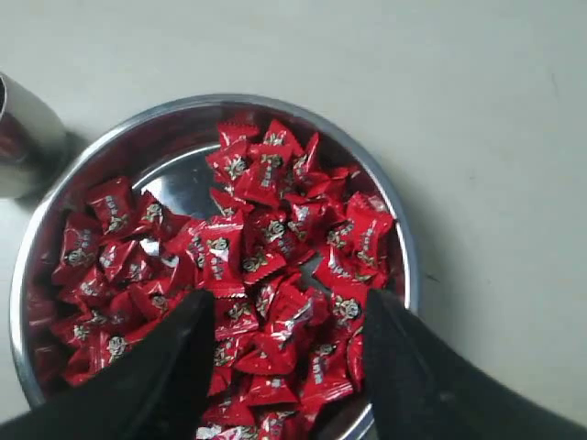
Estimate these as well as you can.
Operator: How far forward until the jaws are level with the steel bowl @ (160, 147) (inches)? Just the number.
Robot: 7.9
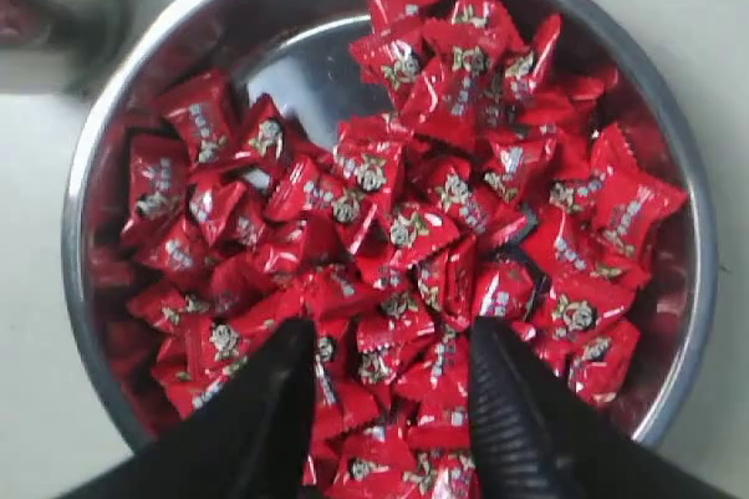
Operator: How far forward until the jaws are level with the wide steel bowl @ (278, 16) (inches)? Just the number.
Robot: 5.9
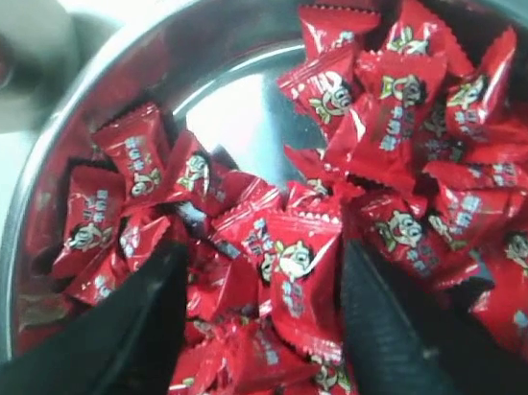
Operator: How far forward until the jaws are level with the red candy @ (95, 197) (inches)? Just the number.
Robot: 2.9
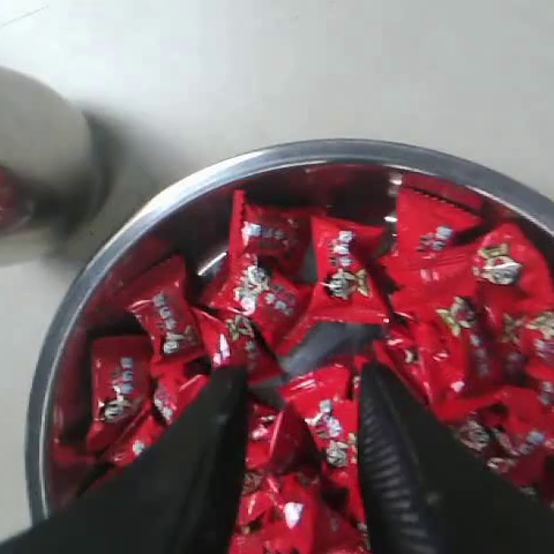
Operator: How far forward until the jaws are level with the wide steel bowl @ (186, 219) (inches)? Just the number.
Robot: 3.5
